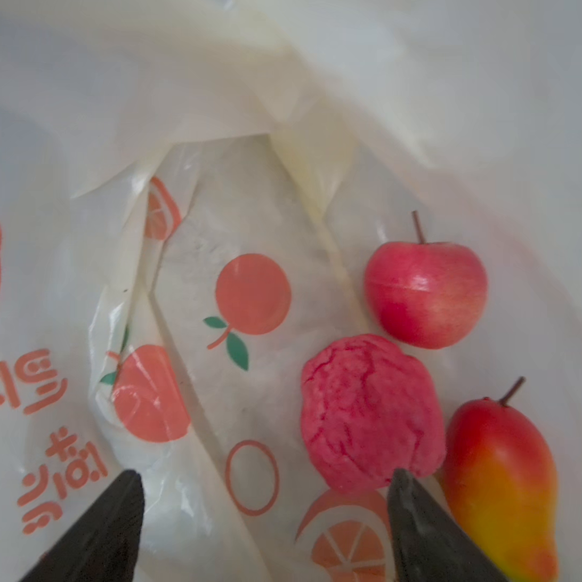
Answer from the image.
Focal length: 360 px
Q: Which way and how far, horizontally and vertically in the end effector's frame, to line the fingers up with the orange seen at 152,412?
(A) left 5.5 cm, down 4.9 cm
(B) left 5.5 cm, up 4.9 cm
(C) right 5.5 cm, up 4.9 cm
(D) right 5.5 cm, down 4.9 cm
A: (A)
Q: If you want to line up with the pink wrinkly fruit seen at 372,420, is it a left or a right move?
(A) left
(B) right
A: (B)
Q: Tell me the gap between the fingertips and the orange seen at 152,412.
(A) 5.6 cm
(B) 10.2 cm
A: (B)
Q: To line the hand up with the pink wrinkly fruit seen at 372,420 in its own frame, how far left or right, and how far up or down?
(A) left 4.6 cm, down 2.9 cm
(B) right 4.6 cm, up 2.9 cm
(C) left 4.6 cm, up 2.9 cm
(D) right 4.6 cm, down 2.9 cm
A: (D)
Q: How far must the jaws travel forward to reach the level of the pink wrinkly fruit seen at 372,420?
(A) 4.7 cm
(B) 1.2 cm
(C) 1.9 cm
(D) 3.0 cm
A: (A)
